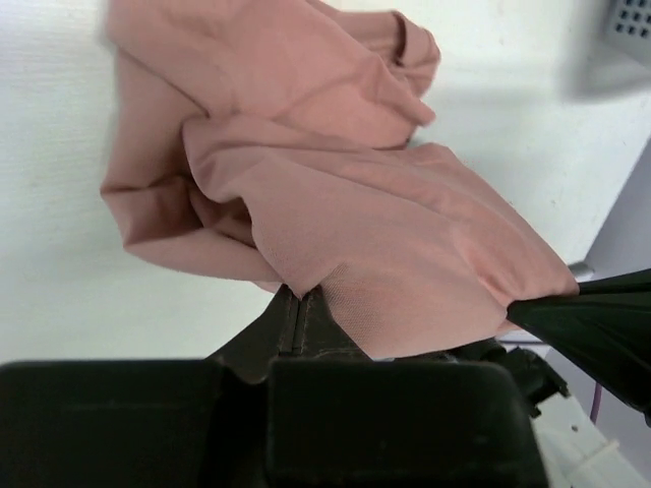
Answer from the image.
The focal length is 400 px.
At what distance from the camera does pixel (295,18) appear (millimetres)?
Depth: 255 mm.
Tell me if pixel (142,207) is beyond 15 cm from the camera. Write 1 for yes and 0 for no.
1
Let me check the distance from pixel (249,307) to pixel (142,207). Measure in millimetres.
Somewhere around 165 mm.
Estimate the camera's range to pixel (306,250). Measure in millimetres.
147 mm, roughly.
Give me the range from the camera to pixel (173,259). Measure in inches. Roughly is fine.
9 in or so.
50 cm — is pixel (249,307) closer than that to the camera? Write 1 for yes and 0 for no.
1
